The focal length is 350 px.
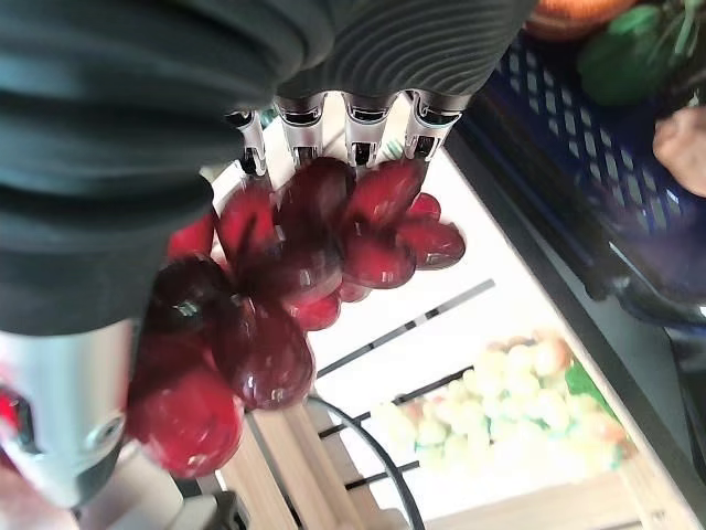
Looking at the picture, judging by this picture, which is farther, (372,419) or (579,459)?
(372,419)

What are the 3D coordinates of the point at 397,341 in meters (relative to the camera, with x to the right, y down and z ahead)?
(0.075, 0.077, 0.428)

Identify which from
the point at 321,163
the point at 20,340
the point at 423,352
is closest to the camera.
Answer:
the point at 20,340

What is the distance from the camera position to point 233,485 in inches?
14.05

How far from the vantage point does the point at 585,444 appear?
28.2cm

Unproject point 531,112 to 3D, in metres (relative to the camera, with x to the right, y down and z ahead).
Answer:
(0.183, -0.158, 0.328)

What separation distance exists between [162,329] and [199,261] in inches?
0.86

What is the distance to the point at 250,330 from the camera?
93 mm

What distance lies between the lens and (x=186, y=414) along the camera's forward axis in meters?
0.092

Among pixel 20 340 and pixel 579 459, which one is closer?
pixel 20 340

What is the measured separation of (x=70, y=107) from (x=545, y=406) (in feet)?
1.166

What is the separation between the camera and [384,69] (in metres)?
0.078

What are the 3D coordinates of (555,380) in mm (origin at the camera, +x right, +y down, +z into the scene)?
(184, 85, 292)

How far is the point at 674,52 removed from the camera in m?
0.284

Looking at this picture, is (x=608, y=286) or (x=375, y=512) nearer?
(x=608, y=286)

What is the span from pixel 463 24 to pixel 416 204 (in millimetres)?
71

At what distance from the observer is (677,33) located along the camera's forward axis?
0.274 m

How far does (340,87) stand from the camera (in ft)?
0.278

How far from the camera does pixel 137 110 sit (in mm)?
44

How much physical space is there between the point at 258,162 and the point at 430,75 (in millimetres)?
67

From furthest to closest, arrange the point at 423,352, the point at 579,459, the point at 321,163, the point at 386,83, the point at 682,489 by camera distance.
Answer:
the point at 423,352, the point at 579,459, the point at 682,489, the point at 321,163, the point at 386,83

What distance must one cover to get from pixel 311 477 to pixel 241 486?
0.348ft

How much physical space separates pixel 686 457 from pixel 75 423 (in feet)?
1.127
